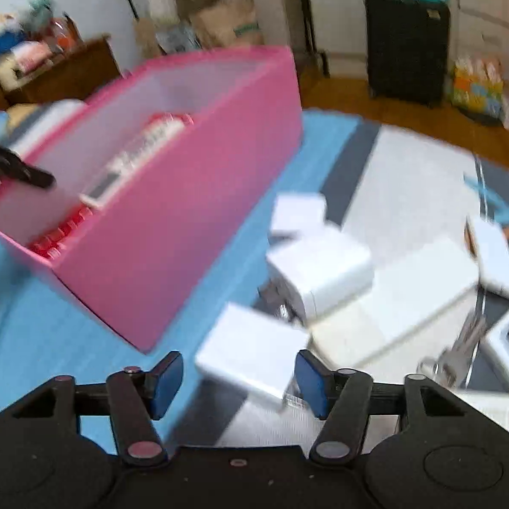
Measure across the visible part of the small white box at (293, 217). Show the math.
Actual span ~ 4.2 cm
Opposite edges: (272, 217), (325, 217)
Apparent span = 325 - 272 = 53 px
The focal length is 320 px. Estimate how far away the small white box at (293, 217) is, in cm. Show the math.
Distance = focal length * actual span / apparent span = 320 * 4.2 / 53 = 25.4 cm
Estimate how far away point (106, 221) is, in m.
0.153
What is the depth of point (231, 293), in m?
0.241
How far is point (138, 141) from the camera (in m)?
0.352
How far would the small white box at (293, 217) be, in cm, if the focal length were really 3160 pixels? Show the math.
Distance = focal length * actual span / apparent span = 3160 * 4.2 / 53 = 250.4 cm
